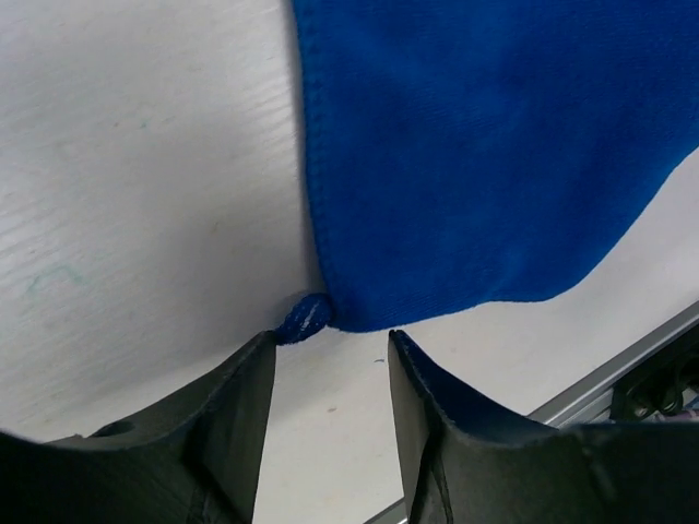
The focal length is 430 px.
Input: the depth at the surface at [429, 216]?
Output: About 15.9 cm
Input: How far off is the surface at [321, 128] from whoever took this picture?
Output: About 12.5 cm
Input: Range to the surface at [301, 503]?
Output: About 22.1 cm
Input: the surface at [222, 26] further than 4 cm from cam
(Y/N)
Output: Y
